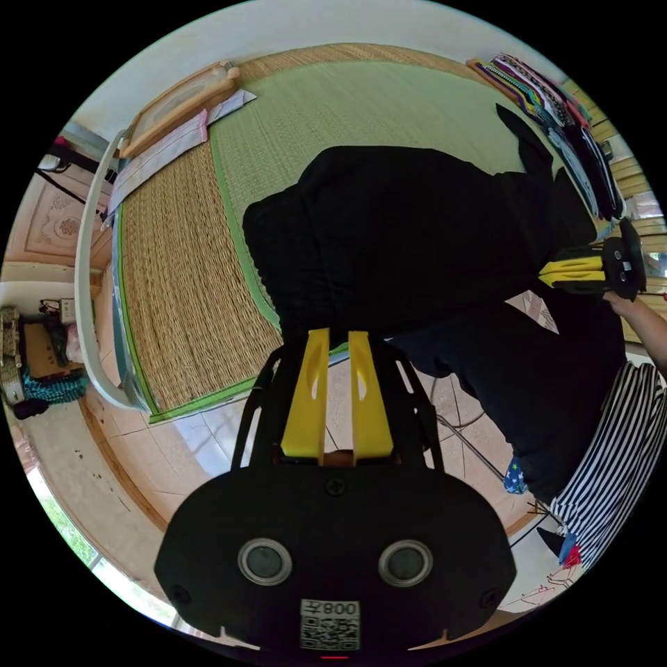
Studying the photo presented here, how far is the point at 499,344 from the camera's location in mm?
265

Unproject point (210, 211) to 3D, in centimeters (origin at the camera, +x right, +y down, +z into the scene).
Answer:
(-23.5, -23.8, 26.9)

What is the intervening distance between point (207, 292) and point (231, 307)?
2.21 inches

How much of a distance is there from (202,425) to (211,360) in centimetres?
112.4

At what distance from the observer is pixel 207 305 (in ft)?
0.928

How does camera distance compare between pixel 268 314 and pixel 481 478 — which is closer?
pixel 268 314

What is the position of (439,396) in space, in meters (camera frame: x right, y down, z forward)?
(0.636, 0.348, 1.094)

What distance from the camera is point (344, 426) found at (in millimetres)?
1037

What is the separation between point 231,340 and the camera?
28.8 centimetres

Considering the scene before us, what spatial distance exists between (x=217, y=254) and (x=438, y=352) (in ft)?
1.539

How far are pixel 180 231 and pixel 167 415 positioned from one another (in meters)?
0.362

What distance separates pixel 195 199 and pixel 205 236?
10.4 centimetres

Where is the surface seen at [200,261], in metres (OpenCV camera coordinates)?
(-0.239, -0.138, 0.277)

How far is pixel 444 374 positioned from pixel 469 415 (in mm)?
1053

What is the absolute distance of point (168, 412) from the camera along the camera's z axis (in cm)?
28.4

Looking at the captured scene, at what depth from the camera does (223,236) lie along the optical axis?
0.901 ft

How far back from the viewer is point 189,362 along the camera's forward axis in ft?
0.944

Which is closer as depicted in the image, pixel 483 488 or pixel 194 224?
pixel 194 224

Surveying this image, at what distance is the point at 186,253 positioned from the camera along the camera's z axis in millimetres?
274

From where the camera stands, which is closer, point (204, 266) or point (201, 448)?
point (204, 266)

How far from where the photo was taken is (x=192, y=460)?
1058 mm
